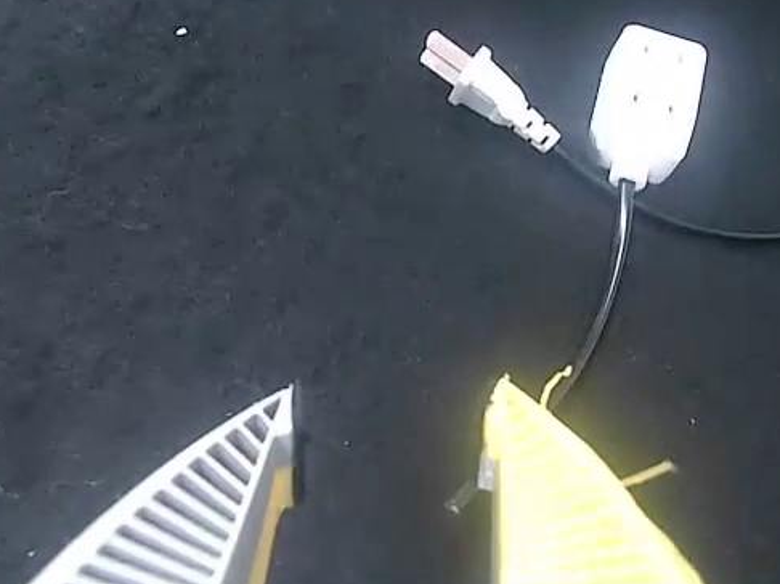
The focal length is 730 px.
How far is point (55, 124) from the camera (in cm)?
24.0
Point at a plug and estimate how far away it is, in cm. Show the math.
Location: (483, 84)
Endpoints: (469, 108), (508, 76)
Apparent span = √((508 - 469)² + (108 - 76)²) = 50 px
Physical span ≈ 1.7 cm
Depth = focal length × physical span / apparent span = 730 × 1.7 / 50 = 24.8 cm
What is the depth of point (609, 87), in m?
0.257
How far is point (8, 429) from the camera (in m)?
0.195
